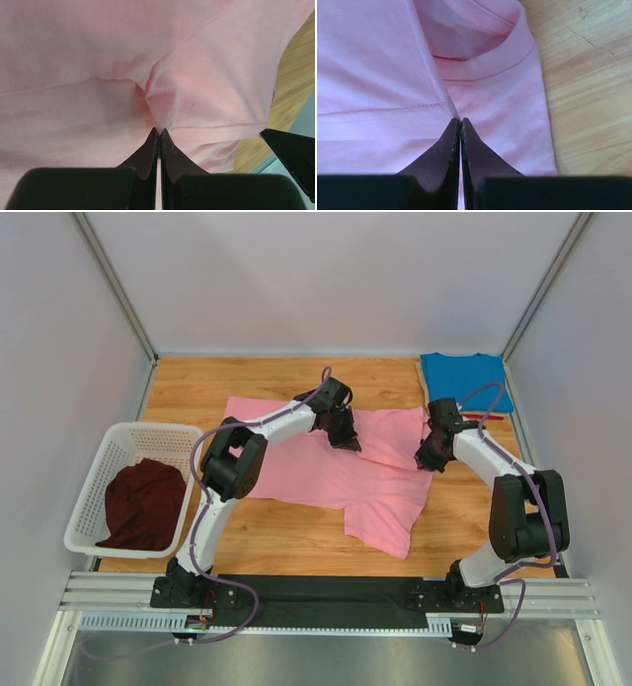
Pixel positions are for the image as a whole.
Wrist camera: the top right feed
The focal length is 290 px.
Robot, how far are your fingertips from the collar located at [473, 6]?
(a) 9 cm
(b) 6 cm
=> b
